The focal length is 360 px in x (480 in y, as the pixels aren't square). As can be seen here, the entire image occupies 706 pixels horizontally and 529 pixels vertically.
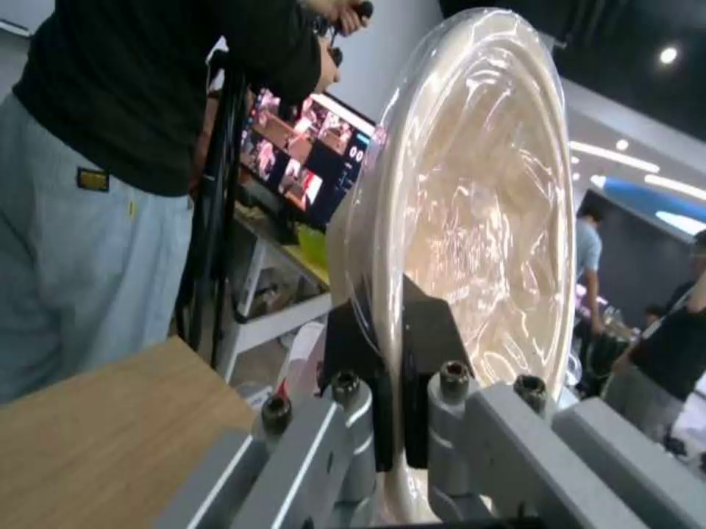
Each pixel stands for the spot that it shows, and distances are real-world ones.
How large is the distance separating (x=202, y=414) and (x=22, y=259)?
0.491 m

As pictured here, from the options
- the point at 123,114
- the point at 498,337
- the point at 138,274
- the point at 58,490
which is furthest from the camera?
the point at 138,274

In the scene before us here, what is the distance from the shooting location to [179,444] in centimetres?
47.7

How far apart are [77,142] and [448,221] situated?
2.267 feet

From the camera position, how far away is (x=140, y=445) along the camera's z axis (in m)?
0.450

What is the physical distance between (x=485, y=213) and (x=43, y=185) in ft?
2.562

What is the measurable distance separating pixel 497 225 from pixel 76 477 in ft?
1.547

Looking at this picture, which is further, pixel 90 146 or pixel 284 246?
pixel 284 246

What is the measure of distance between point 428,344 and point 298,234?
135.1cm

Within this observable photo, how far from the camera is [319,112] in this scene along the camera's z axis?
135.8cm

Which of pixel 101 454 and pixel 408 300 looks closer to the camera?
pixel 408 300

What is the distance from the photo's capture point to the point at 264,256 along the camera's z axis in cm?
143.2

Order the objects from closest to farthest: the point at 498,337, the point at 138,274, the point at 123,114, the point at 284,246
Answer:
the point at 498,337, the point at 123,114, the point at 138,274, the point at 284,246

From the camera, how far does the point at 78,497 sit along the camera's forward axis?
379mm

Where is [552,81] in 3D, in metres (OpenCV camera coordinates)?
(0.099, -0.069, 0.174)

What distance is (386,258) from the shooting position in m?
0.111

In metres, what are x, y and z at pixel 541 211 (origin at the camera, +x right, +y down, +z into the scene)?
(0.106, -0.024, 0.198)

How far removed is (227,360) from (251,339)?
0.133 metres

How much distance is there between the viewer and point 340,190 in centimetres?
132.6

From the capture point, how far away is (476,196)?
0.622 ft

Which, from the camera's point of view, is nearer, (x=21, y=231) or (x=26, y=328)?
(x=21, y=231)

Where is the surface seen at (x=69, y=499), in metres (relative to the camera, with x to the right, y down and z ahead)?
(-0.296, 0.181, 0.373)

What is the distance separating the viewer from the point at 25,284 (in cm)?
73.4
